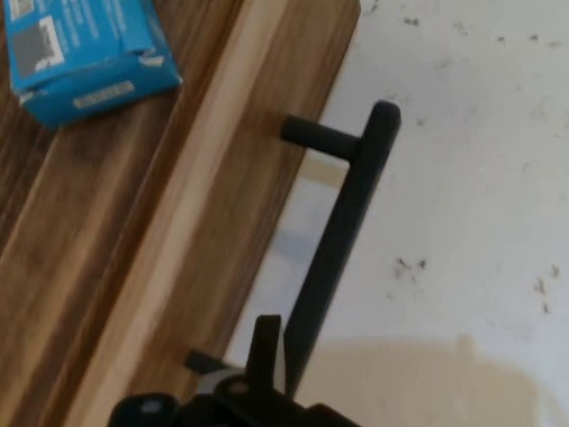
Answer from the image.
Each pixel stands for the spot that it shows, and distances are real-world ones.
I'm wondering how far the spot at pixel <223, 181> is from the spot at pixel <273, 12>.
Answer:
78 mm.
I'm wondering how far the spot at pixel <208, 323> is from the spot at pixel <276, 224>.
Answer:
84 mm.
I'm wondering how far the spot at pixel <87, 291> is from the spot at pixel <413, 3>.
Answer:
272 mm.
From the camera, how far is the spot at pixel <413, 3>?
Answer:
428 mm.
